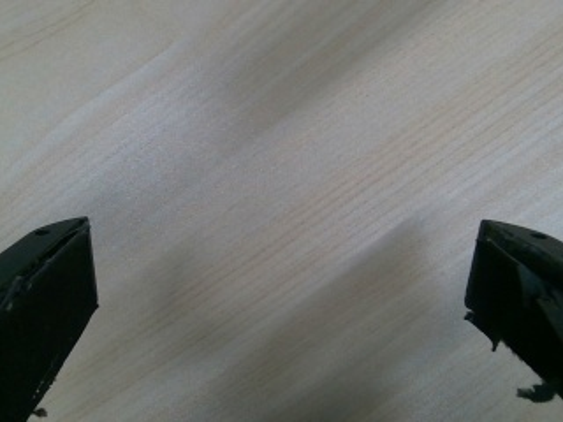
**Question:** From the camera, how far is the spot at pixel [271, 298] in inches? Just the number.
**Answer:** 4.7

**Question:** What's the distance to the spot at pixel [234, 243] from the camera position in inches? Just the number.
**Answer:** 4.8

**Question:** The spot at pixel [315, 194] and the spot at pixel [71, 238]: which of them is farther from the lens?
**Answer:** spot at pixel [315, 194]

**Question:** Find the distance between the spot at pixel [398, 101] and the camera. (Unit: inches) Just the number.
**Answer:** 5.0

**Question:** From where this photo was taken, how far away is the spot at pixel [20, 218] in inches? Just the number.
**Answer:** 4.7

